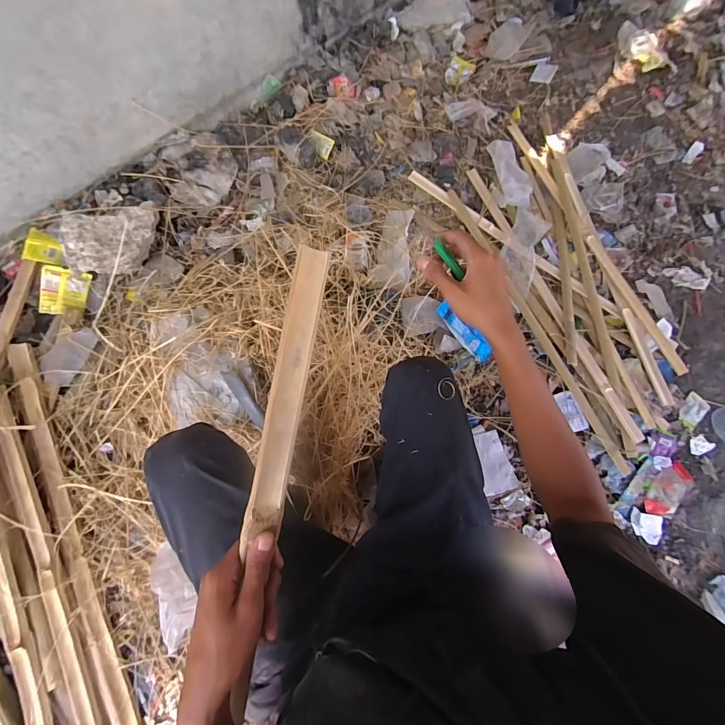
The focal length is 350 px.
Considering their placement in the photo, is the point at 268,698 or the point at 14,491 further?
the point at 14,491

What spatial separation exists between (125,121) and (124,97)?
58 mm

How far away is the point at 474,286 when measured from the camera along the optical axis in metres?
0.427

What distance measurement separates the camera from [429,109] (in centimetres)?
120.3

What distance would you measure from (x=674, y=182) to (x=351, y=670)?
1.526 metres

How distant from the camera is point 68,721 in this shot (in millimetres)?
651

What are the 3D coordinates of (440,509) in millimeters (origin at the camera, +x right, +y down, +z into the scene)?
(118, 222, 530)

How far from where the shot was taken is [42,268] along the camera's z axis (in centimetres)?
88.8

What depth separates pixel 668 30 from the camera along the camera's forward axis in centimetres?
124.6

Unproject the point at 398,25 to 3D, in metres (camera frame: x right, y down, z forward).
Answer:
(0.128, -1.198, 1.248)

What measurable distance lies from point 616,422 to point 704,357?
12.88 inches

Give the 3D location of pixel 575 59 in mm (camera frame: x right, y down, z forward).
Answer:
(738, -1051, 1221)

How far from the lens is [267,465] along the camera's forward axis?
0.374 meters

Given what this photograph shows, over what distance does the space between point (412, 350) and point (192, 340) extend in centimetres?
53.3

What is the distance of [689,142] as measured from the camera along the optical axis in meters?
1.124

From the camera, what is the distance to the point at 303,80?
113.9cm

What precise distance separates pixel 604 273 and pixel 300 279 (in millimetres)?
1002

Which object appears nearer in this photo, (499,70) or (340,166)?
(340,166)

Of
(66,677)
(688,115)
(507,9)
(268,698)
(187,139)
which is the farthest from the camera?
(507,9)

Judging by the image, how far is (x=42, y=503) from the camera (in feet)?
2.413

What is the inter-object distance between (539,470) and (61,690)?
3.108ft

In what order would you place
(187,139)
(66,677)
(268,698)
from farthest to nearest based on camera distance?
(187,139), (66,677), (268,698)
